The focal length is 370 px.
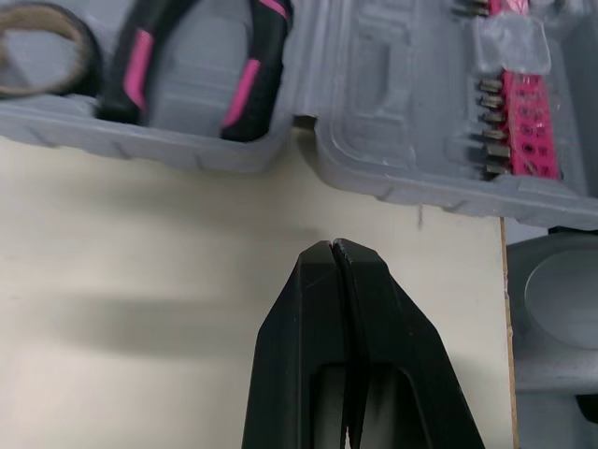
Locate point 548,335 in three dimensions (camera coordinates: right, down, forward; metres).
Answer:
(0.142, 0.065, 0.205)

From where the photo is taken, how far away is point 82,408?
0.10 m

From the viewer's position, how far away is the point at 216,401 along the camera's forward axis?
102mm

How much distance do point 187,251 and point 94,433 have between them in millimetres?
55

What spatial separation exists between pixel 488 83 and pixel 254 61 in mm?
92

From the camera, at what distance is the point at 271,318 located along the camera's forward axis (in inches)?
2.74

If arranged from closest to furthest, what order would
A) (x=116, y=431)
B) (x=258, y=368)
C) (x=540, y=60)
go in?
(x=258, y=368) < (x=116, y=431) < (x=540, y=60)

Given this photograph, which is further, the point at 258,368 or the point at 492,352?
the point at 492,352

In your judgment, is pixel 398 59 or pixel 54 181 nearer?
pixel 54 181

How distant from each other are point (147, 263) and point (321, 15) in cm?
11.2

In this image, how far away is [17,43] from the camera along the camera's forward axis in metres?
0.13

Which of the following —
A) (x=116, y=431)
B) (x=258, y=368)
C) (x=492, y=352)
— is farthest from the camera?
(x=492, y=352)

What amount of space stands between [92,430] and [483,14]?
0.21 meters

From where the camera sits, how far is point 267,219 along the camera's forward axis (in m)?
0.12

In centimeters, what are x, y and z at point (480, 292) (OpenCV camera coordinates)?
(6.3, 2.4, 12.5)

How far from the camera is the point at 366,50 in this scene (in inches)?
5.77

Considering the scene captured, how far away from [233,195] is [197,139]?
0.02m

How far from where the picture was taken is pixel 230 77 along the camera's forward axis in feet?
0.45

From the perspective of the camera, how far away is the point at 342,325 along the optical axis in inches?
2.51

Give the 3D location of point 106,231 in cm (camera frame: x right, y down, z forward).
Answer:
(-6.1, 0.3, 11.6)

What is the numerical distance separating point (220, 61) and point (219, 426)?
0.403 feet

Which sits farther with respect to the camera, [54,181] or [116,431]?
[54,181]

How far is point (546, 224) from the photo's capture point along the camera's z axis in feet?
0.41
